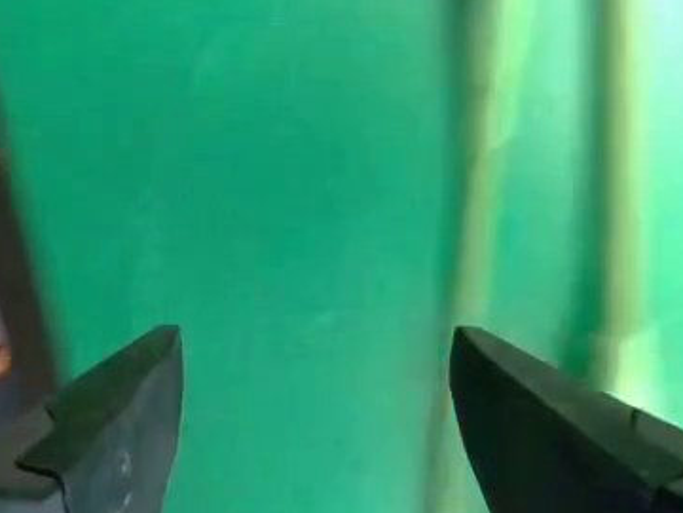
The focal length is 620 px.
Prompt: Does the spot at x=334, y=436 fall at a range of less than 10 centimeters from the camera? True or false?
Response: False.

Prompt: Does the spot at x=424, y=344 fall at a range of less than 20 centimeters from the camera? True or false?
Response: True.

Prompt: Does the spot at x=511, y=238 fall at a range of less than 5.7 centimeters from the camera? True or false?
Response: False.

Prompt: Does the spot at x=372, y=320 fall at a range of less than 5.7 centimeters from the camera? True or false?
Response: False.

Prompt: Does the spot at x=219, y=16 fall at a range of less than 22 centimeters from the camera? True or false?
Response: True.

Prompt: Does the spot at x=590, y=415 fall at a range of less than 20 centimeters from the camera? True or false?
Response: True.

